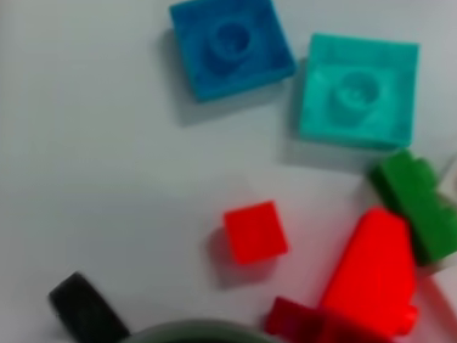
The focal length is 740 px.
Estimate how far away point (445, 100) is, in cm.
22.4
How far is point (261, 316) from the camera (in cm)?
21.2
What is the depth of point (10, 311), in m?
0.221
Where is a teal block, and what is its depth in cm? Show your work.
Position in the image: (360, 82)
Edge pixels: (306, 86), (414, 98)
Apparent size = √((414 - 306)² + (98 - 86)²) = 109 px
Real size ≈ 3.1 cm
Depth = focal length · real size / apparent size = 740 · 3.1 / 109 = 21.0 cm
